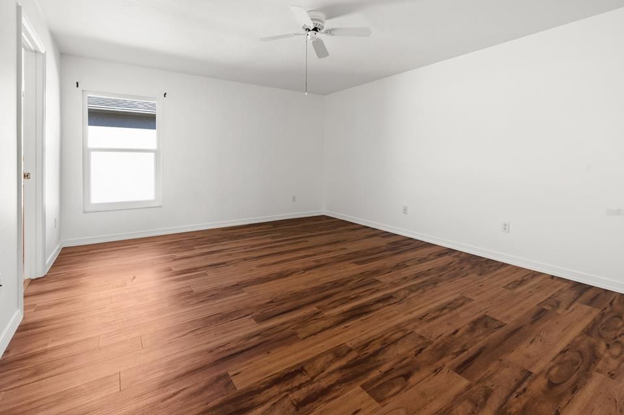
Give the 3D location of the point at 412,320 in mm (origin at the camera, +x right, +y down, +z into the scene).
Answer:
(726, 821, 2348)

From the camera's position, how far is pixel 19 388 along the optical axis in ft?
5.14

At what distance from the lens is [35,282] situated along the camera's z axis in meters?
2.94

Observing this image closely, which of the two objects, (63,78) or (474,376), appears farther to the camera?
(63,78)

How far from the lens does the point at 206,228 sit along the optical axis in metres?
5.37

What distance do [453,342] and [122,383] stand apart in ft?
6.26

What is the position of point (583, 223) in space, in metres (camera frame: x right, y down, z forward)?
(2.63, 0.16, 3.15)

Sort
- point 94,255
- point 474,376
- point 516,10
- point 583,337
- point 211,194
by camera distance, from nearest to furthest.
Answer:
point 474,376, point 583,337, point 516,10, point 94,255, point 211,194

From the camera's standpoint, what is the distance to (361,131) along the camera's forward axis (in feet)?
18.9

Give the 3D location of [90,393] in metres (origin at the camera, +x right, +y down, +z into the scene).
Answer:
(-1.07, 0.90, 1.56)

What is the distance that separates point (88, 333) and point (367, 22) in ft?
11.3

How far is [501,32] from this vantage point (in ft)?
11.0

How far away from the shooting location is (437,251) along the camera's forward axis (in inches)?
164

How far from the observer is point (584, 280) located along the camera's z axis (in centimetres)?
314

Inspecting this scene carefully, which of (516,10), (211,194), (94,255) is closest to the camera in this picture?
(516,10)

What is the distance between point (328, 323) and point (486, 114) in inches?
125

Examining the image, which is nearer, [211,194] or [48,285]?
[48,285]

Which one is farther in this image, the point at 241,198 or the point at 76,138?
the point at 241,198

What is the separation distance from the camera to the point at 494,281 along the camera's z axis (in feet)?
10.3

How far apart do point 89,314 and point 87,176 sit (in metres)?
2.73

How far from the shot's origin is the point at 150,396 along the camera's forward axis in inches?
60.8

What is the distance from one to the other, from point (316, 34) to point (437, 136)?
2255 mm

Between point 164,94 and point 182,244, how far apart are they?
2.24 metres
